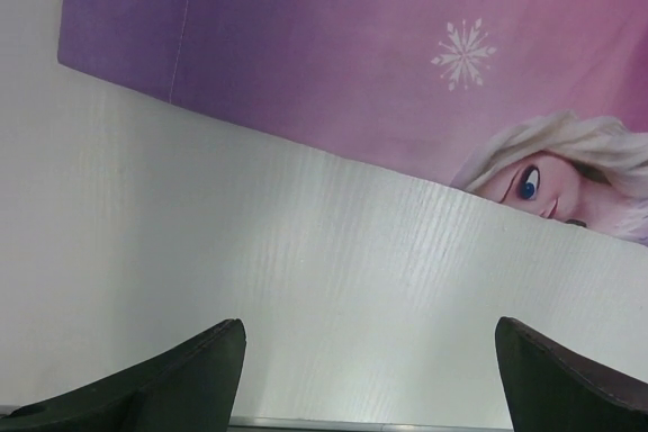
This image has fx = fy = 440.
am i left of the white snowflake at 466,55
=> Yep.
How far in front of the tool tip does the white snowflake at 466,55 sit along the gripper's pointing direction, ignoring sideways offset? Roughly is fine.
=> Close to 15 cm.
